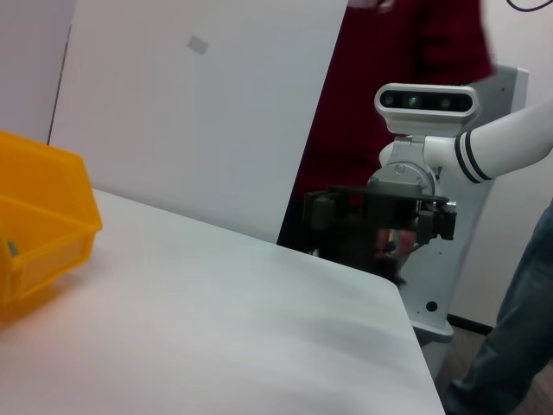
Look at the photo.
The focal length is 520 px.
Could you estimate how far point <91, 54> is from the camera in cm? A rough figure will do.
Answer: Around 83 cm.
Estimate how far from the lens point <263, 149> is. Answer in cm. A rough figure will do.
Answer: About 84 cm.
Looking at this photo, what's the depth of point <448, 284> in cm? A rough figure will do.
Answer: 208 cm.
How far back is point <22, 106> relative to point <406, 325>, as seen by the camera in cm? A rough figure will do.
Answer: Point <22, 106> sits 12 cm further back.
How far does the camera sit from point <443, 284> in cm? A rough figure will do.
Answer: The depth is 208 cm.
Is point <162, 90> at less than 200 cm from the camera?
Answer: yes
